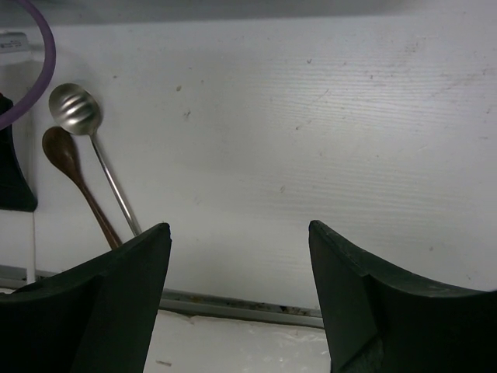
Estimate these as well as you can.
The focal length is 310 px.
the brown spoon @ (59, 147) approach-axis distance ahead of gripper: 15.3 centimetres
the brown spoon @ (59, 147) left or right of hand: Left
the silver spoon @ (74, 109) forward separation from fingertips along the gripper's axis: 17.3 centimetres
the silver spoon @ (74, 109) offset from gripper (L/R): 16.7 centimetres left
